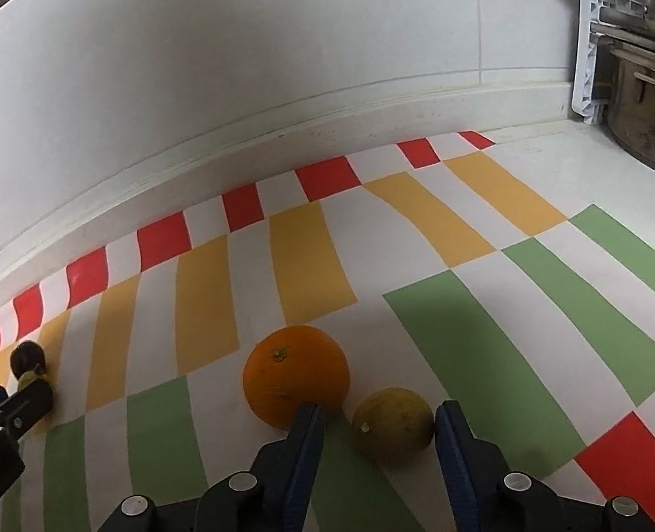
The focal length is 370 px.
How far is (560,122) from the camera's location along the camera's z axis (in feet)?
1.10

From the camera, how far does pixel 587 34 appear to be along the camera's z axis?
0.855 ft

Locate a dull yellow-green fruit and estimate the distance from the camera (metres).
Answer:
(393, 425), 0.111 metres

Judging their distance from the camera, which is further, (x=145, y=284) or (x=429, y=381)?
(x=145, y=284)

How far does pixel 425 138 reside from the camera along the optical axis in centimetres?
30.6

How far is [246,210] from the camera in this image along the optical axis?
27.3cm

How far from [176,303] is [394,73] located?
0.25 meters

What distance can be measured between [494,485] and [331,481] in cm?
7.2

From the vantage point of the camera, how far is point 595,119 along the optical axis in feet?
1.07

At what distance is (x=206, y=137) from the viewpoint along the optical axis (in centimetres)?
27.2

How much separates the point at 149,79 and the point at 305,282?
7.62 inches

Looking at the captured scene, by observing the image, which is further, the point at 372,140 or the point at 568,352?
the point at 372,140

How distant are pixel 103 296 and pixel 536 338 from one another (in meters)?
0.28

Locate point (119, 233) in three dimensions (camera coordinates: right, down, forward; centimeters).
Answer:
(-17.0, -3.0, 26.9)

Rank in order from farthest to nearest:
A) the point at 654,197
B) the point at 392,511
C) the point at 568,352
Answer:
the point at 654,197 > the point at 568,352 > the point at 392,511

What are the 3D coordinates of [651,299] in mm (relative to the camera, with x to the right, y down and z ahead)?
(171, 12, 143)

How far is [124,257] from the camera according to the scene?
0.865ft

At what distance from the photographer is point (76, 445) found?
15.2 cm

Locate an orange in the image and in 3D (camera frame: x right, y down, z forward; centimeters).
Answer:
(296, 375), at (-1.1, 3.8, 12.6)
